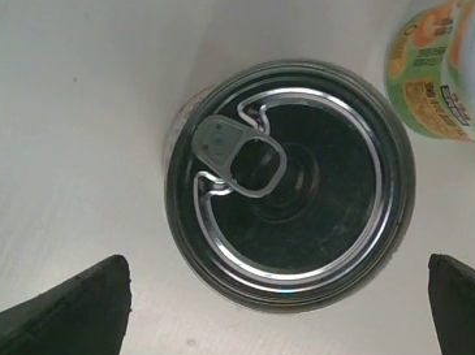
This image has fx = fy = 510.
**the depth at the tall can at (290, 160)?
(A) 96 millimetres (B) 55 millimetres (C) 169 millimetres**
C

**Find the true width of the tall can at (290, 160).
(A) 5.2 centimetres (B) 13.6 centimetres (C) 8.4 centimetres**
C

